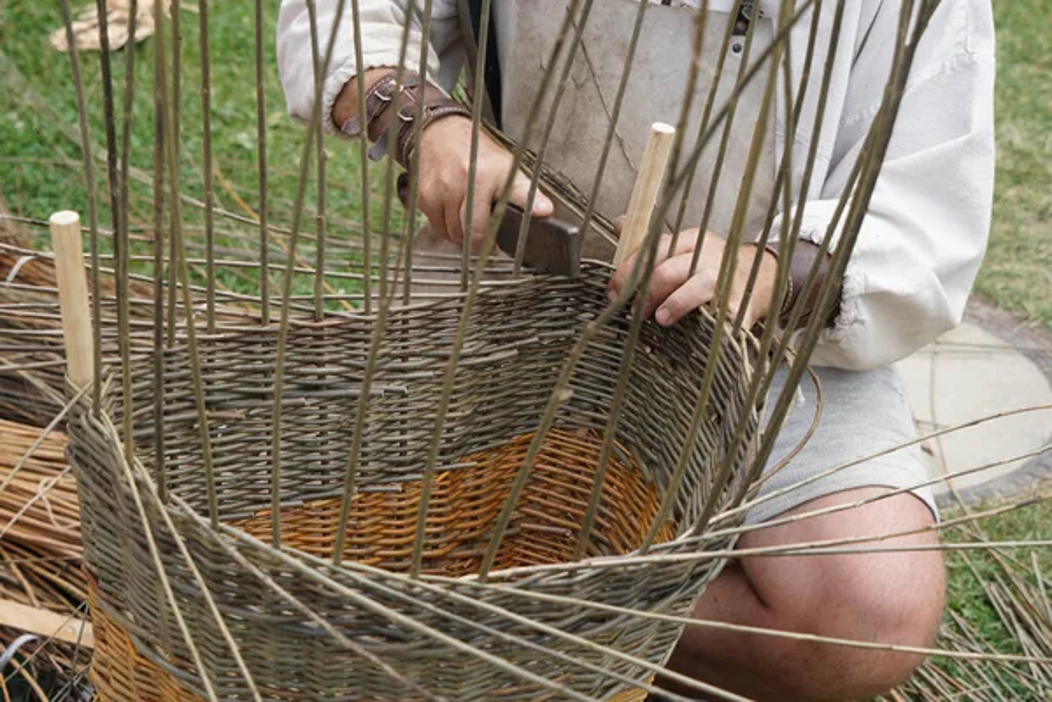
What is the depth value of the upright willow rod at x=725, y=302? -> approx. 4.5 feet
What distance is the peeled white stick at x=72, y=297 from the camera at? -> approx. 4.7 feet
